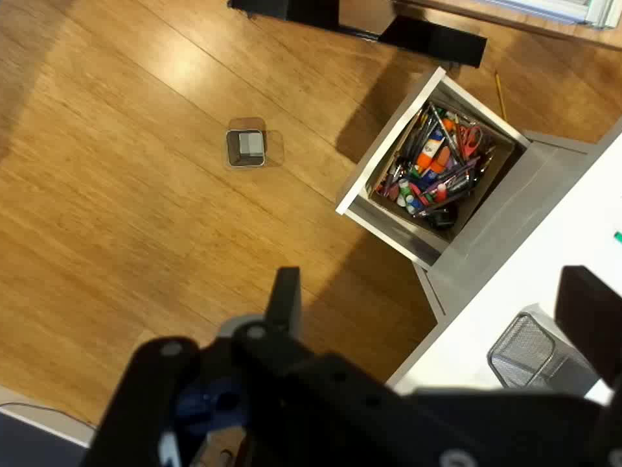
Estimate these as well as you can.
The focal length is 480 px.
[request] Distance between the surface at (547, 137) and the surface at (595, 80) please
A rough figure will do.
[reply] 59 cm
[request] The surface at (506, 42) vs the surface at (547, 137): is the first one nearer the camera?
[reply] No
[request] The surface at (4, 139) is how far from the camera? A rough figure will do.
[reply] 142 cm
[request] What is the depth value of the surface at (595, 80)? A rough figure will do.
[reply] 125 cm
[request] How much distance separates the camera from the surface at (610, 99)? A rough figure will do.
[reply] 126 cm
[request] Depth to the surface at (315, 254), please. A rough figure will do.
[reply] 148 cm
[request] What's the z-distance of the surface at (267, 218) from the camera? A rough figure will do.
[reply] 146 cm
